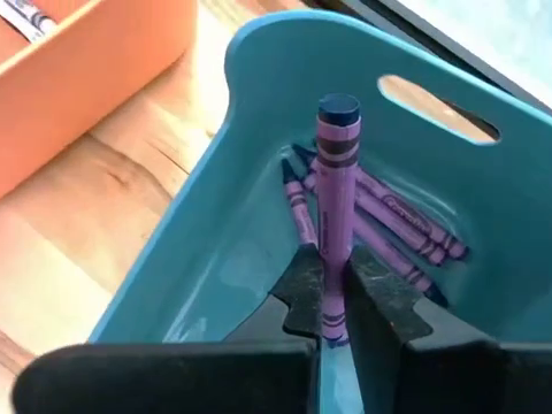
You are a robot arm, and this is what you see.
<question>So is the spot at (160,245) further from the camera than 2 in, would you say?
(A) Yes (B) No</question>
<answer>(A)</answer>
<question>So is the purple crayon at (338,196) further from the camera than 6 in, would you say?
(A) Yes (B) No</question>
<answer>(B)</answer>
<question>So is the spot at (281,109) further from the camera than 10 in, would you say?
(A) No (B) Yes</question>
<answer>(A)</answer>
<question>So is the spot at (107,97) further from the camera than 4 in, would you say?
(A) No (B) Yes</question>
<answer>(B)</answer>
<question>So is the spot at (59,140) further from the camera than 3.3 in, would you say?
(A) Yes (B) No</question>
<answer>(A)</answer>
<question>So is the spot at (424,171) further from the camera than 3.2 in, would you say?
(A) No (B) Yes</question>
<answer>(B)</answer>
